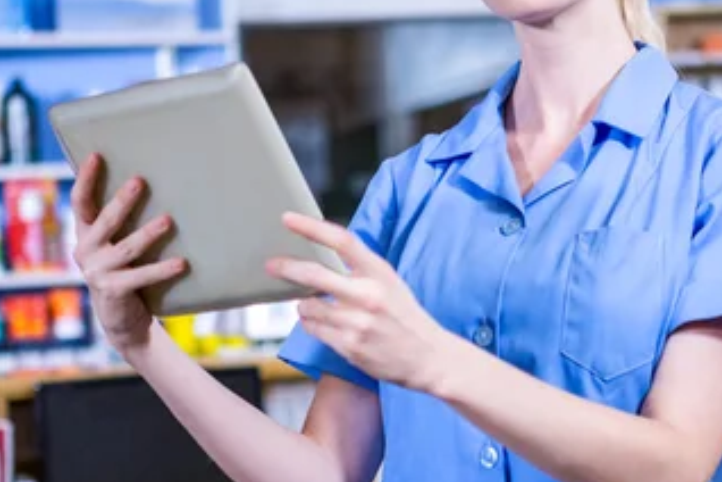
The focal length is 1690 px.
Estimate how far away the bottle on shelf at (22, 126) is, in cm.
594.9
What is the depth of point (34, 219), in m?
5.898
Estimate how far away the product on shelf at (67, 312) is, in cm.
598.0
